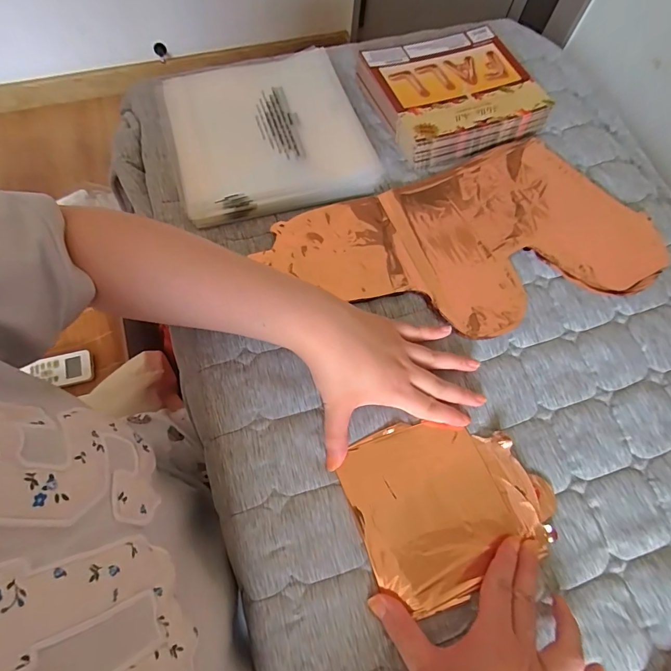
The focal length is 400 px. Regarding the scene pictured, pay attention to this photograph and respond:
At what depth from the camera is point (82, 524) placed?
0.703ft

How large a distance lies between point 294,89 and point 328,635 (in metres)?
0.563

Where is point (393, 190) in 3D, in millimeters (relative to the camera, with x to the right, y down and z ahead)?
(67, -166, 455)

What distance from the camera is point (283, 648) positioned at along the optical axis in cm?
29.3

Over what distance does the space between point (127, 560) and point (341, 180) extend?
390mm

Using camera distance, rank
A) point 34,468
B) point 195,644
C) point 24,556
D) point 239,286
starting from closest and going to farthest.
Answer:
point 24,556
point 34,468
point 195,644
point 239,286

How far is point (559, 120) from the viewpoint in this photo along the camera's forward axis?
1.714 ft

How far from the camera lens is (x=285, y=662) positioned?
28.9 centimetres

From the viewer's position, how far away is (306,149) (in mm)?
459

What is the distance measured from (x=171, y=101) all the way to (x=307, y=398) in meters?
0.384

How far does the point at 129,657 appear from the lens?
19.8 centimetres

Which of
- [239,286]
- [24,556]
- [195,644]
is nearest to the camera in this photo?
[24,556]

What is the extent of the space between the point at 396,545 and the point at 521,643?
101mm

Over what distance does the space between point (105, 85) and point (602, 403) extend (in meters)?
1.739

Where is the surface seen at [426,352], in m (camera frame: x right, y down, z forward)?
(0.084, 0.016, 0.367)

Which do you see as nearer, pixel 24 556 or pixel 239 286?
pixel 24 556

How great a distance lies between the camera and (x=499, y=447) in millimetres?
352

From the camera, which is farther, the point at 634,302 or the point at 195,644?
the point at 634,302

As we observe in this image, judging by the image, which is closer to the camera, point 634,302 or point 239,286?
point 239,286

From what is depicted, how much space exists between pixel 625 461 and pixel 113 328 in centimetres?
75.9

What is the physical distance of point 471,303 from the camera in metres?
0.408

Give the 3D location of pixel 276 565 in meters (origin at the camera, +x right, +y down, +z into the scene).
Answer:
(-0.046, 0.181, 0.312)

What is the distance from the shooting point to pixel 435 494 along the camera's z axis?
336mm
